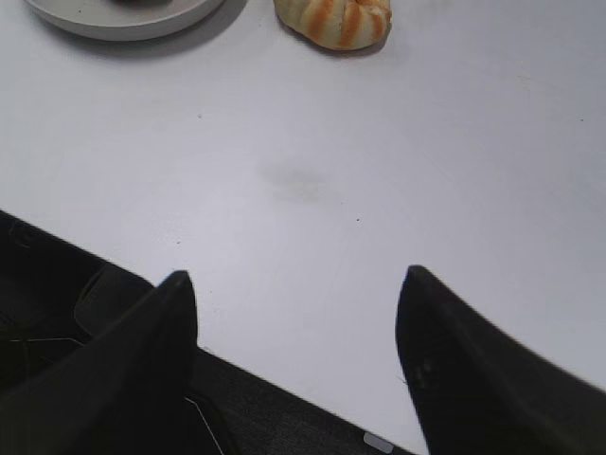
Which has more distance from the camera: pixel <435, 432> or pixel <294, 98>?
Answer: Pixel <294, 98>
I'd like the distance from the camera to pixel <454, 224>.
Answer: Roughly 12.7 inches
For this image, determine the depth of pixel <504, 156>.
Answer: Roughly 13.7 inches
